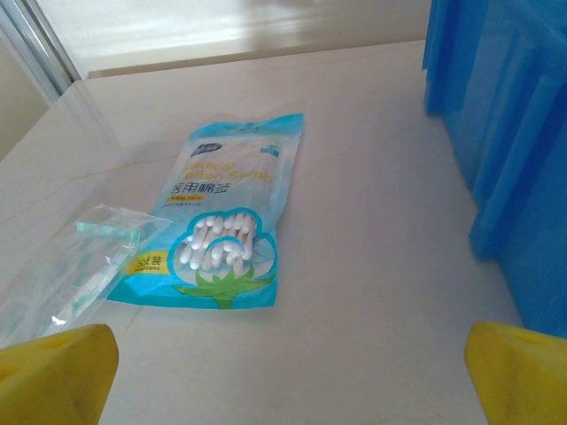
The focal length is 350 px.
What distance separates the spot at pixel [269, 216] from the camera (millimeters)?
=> 206 millimeters, roughly.
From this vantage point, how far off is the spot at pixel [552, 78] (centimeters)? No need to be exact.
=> The spot at pixel [552, 78] sits about 11 centimeters away.
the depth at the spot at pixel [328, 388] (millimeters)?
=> Maybe 149 millimeters.
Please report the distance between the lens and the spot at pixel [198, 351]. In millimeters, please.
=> 167 millimeters.
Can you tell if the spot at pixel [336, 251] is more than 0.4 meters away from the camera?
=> no
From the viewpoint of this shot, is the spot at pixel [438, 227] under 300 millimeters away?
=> yes
